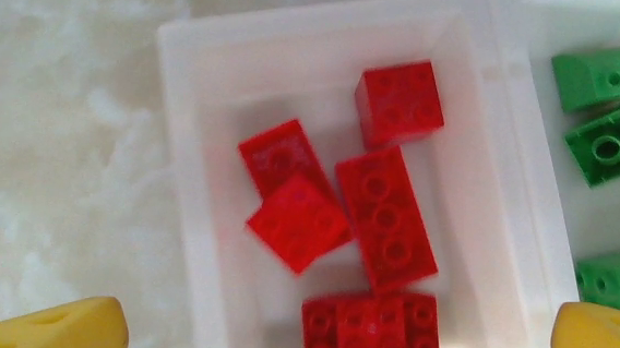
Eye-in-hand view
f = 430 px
**Is the x-value of the green cube near (x=612, y=74) larger than that of the red lego near (x=376, y=183) in the image?**
yes

**Which of the two gets the larger horizontal pixel coordinate, the green cube near (x=612, y=74) or the red lego near (x=376, y=183)?**
the green cube

